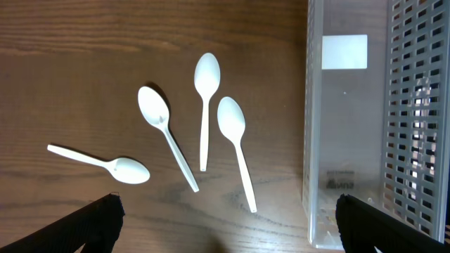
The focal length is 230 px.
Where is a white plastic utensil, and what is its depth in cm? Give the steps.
Location: (152, 104)
Edge pixels: (141, 88), (191, 170)
Size in pixels = sqrt((191 - 141)^2 + (170 - 88)^2) = 96 px
True size ≈ 13.8 cm
Depth = focal length * true size / size in pixels = 230 * 13.8 / 96 = 33.1 cm
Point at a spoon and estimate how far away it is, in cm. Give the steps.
Location: (230, 115)
Edge pixels: (226, 97), (247, 201)
Size in pixels = sqrt((247 - 226)^2 + (201 - 97)^2) = 106 px
True size ≈ 15.2 cm
Depth = focal length * true size / size in pixels = 230 * 15.2 / 106 = 33.0 cm
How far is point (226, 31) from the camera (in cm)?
32.2
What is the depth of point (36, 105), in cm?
35.6
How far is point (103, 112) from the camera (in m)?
0.345
